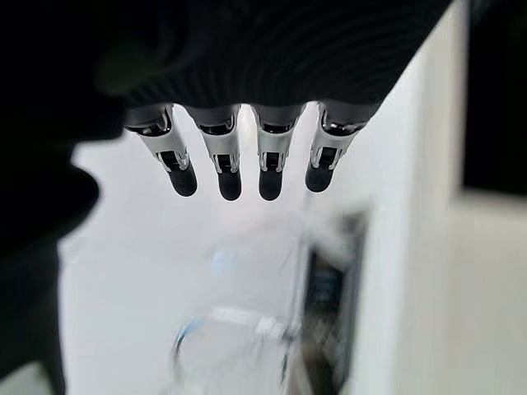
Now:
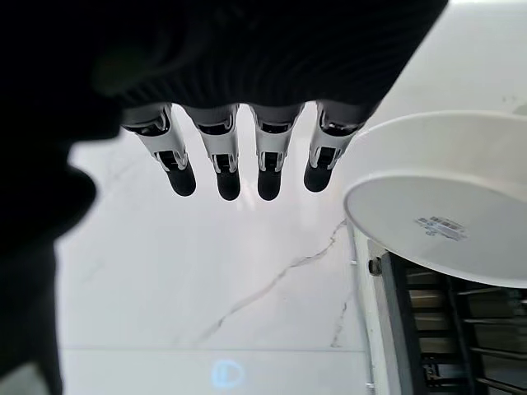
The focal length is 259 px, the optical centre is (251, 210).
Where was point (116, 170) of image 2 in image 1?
hidden
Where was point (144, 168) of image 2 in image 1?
hidden
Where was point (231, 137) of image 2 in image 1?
on the gripper
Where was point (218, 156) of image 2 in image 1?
on the gripper
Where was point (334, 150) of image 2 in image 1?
on the gripper
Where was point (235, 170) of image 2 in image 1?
on the gripper
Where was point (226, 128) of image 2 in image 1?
on the gripper
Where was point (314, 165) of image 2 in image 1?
on the gripper
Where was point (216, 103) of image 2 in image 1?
on the gripper
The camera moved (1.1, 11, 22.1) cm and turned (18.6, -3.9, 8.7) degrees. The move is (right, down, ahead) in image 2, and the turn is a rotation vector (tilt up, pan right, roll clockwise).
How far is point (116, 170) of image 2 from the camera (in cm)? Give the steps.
Match in image 1: hidden, so can't triangulate
Depth by eye ~ 67.7 cm
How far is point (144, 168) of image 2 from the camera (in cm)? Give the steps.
Match in image 1: hidden, so can't triangulate
Depth by eye ~ 66.4 cm
